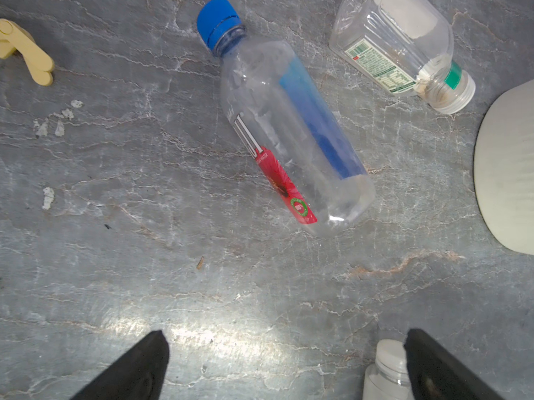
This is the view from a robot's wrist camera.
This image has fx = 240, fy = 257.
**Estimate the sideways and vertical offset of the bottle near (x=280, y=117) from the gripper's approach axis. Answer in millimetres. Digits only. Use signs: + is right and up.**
(2, 67)

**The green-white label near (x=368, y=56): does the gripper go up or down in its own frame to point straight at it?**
up

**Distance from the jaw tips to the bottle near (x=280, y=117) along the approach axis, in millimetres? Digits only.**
114

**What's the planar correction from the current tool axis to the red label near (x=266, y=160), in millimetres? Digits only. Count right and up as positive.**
(-9, 39)

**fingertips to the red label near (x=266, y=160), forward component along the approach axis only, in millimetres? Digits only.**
112

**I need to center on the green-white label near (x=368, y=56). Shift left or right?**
right

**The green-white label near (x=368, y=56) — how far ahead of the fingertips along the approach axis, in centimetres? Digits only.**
19.1

